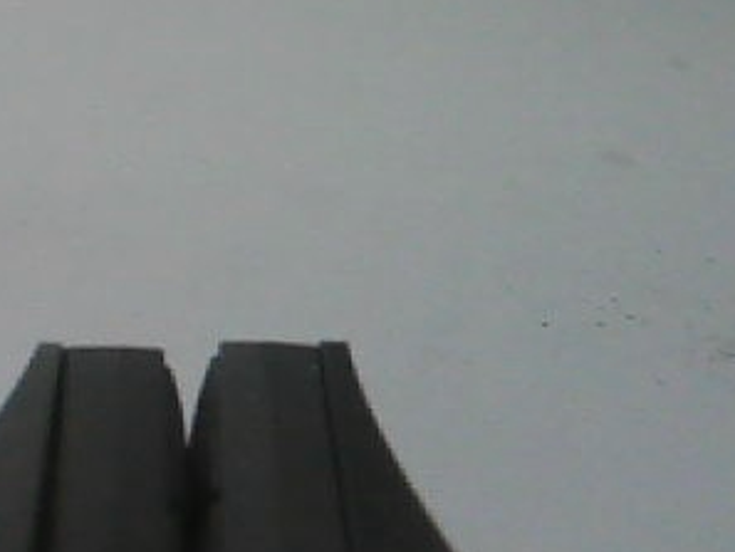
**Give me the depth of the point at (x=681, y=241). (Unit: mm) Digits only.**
1905

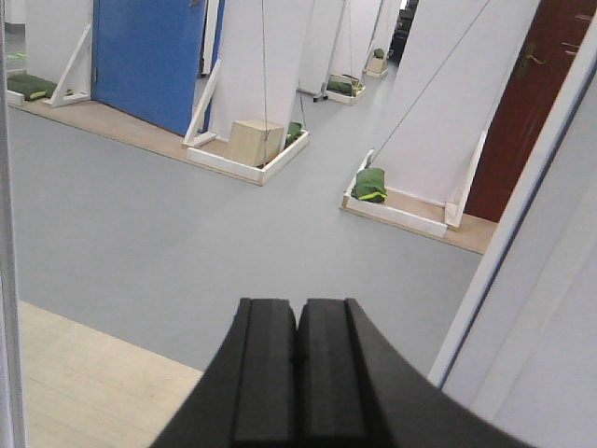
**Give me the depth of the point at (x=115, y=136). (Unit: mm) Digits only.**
3065

